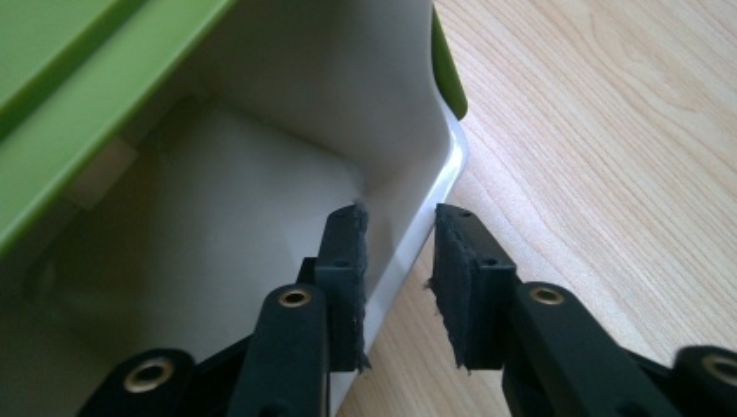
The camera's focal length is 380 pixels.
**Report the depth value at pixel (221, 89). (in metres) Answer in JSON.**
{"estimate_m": 0.191}

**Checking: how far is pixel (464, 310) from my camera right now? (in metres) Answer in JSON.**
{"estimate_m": 0.077}

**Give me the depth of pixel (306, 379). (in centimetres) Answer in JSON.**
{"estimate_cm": 5.2}

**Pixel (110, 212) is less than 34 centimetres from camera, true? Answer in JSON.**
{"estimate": true}

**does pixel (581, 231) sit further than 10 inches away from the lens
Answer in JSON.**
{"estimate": false}

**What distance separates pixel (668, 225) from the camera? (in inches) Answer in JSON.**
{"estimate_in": 6.5}

